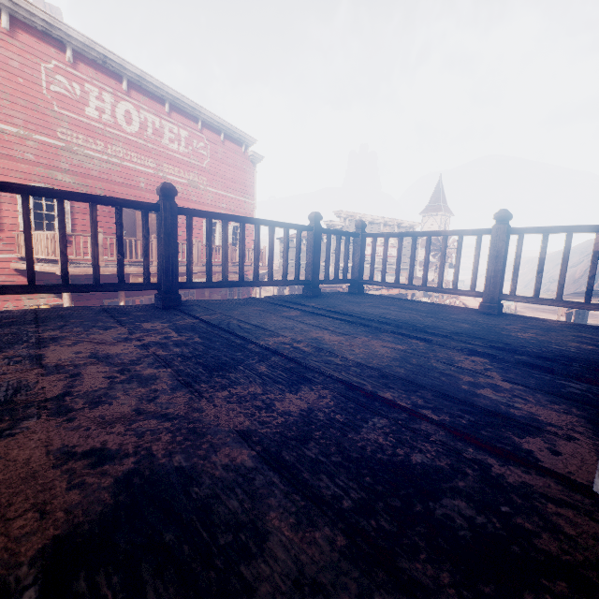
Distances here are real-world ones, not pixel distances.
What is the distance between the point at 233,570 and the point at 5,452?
66cm

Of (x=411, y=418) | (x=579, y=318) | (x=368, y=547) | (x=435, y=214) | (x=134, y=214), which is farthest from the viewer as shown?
(x=435, y=214)

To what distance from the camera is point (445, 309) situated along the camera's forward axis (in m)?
3.44

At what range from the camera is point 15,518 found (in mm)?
554

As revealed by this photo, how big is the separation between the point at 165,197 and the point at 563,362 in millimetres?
3148

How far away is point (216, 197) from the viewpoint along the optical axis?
17.5 meters

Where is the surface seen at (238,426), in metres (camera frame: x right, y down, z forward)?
(-0.18, 0.38, 0.90)

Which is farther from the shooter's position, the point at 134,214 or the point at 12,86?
the point at 134,214

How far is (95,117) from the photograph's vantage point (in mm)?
11578

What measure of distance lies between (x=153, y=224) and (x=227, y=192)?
184 inches

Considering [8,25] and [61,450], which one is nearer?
[61,450]

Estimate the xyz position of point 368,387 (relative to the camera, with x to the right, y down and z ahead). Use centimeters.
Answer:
(28, 35, 121)

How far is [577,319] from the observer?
2155 centimetres

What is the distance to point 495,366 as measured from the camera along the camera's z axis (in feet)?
5.20

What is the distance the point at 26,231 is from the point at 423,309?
3.60 m

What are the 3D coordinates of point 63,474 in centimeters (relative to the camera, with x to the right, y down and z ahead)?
(-53, 39, 67)

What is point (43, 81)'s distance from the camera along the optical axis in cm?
1009

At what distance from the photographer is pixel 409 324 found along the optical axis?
250 cm

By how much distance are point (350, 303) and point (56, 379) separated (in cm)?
285

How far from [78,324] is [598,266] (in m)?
79.3

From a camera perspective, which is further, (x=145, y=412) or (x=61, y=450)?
(x=145, y=412)

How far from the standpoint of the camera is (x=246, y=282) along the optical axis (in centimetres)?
337

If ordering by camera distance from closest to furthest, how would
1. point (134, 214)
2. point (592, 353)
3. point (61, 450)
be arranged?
point (61, 450) < point (592, 353) < point (134, 214)
